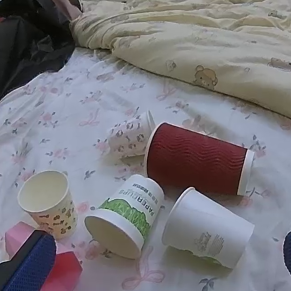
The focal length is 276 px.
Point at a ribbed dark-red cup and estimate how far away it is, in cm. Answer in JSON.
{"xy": [197, 159], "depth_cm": 32.6}
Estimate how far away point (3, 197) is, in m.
0.394
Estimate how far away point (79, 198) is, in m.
0.380
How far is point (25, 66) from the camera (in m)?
0.869
